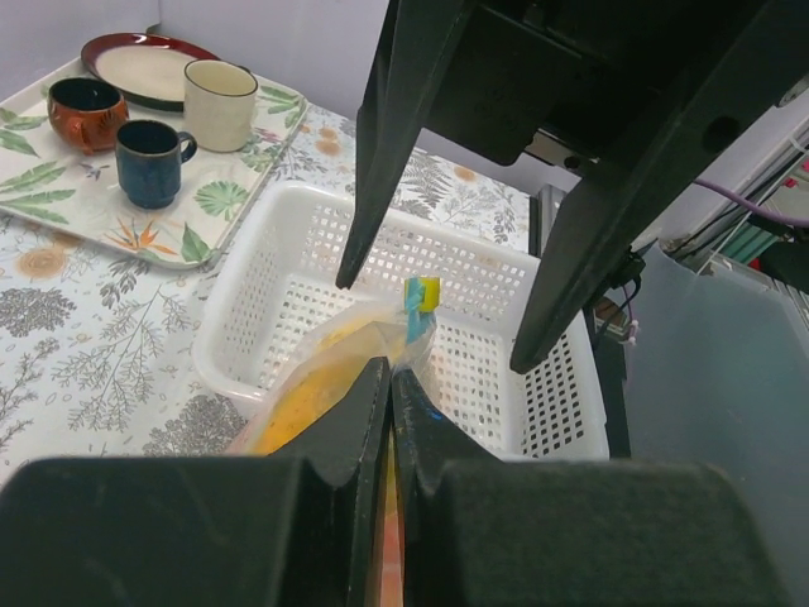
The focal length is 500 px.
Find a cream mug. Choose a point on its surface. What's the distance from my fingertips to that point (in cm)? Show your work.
Where the fingertips would meet: at (390, 368), depth ≈ 14.9 cm
Cream mug: at (220, 89), depth ≈ 63.8 cm
Forward = object depth − fingertip depth = 63.8 − 14.9 = 48.9 cm
Right of the fingertips ≈ -22.4 cm
Down from the fingertips ≈ -30.2 cm
Total distance = √(forward² + right² + down²) = √(48.9² + (-22.4)² + (-30.2)²) = 61.7 cm
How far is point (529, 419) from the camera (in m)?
0.513
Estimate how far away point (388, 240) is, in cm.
56.7
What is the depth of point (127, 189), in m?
0.537
